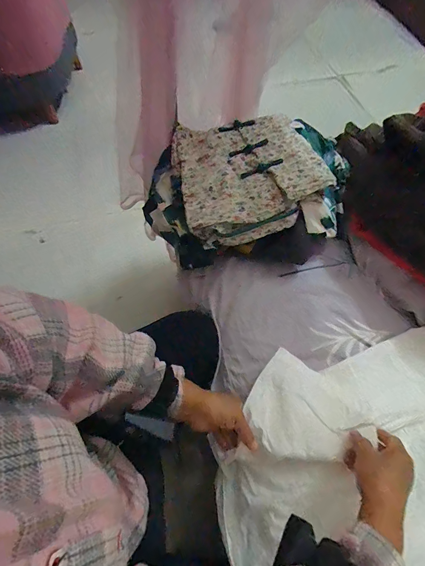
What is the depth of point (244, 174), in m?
0.580
